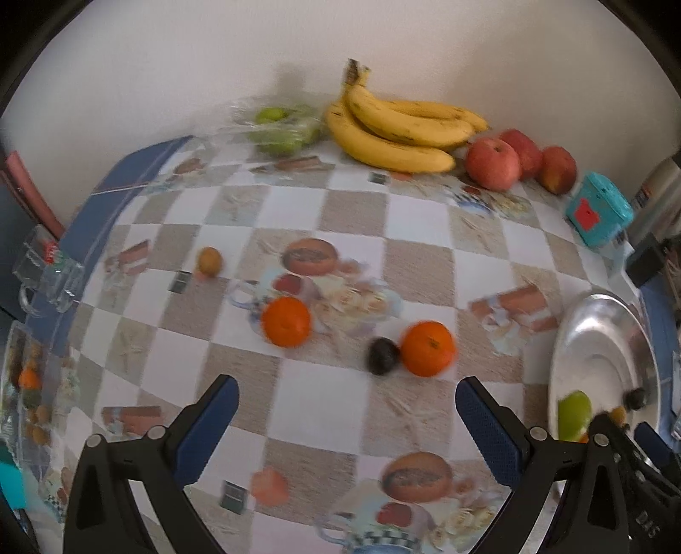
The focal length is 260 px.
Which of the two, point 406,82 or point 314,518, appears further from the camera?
point 406,82

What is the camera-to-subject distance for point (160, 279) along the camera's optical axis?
0.743 feet

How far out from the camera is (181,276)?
22.7 cm

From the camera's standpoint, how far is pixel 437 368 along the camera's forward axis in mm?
162

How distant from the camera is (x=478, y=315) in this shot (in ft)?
0.667

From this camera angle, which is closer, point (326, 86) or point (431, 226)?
point (431, 226)

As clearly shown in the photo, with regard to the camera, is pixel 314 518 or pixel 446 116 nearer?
pixel 314 518

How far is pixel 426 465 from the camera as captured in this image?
6.00 inches

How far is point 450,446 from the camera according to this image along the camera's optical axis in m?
0.158

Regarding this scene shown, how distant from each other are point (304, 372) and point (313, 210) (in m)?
0.161

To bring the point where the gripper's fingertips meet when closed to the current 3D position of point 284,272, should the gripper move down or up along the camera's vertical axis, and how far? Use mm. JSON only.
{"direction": "up", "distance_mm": 59}

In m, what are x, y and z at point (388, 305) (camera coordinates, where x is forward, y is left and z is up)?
(0.210, -0.035, -0.005)

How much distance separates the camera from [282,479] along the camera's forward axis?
14.9 cm

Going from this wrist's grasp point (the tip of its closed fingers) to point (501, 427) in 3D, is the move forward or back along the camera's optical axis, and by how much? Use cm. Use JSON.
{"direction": "back", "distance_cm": 6.3}

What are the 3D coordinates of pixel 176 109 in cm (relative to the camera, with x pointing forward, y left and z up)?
(33.5, 33.6, 38.0)

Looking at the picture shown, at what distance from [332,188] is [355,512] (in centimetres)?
30.2

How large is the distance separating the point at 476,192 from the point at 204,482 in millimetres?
402

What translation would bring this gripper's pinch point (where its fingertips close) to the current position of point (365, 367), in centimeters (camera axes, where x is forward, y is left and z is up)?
(5.7, -1.5, -1.5)

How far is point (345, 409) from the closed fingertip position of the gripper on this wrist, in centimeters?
6.1

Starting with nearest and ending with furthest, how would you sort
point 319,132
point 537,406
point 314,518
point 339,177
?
point 314,518 < point 537,406 < point 339,177 < point 319,132

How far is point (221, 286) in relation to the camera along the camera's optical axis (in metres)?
0.221

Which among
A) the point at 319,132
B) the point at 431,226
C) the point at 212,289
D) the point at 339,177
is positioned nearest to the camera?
the point at 212,289

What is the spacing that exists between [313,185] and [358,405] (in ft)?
0.758

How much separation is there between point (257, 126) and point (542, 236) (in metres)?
0.375

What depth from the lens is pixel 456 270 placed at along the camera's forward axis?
0.223 metres

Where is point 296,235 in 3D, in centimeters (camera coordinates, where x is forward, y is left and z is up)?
(24.3, 4.6, 6.1)

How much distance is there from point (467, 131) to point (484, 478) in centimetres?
35.8
